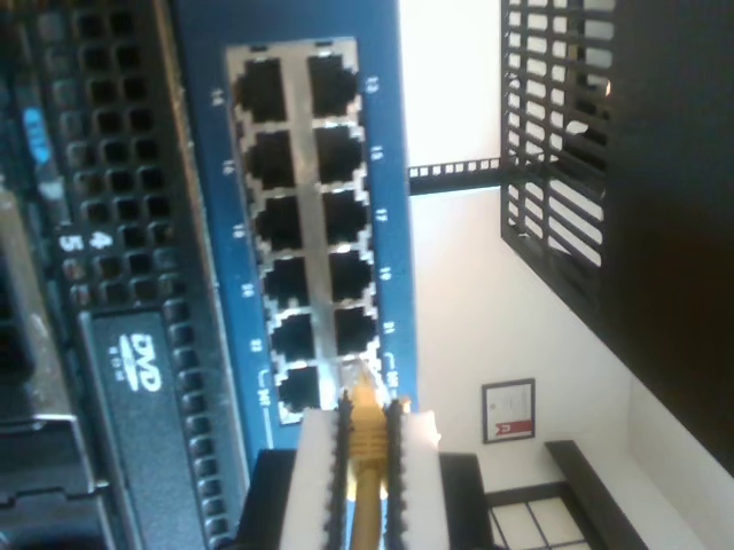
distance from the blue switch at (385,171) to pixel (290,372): 5 cm.
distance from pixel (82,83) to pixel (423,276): 319 cm.
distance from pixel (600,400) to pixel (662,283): 404 cm.
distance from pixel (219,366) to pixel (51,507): 5 cm.
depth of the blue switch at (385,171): 15 cm.
